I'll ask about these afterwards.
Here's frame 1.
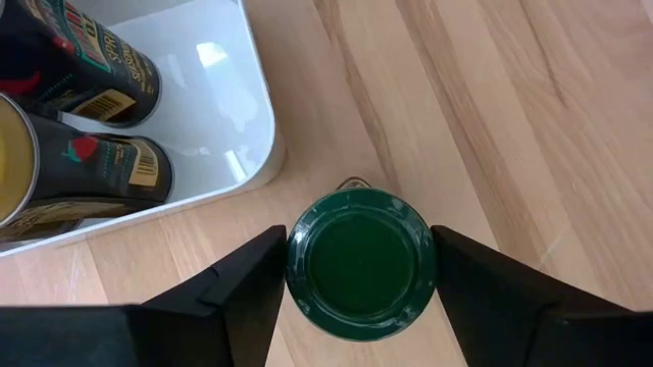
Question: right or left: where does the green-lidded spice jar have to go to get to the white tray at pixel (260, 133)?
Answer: Left

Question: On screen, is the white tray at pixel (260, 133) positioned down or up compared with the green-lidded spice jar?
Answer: Up

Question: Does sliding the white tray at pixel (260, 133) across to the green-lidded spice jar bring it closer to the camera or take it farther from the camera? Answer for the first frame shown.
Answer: Closer

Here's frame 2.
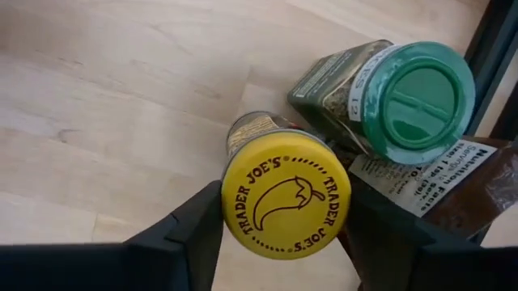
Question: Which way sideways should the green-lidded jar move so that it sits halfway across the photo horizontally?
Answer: Left

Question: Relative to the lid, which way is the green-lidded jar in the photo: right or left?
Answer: Right

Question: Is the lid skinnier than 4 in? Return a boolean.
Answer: True

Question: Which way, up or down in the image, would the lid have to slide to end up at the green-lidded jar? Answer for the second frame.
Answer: Up

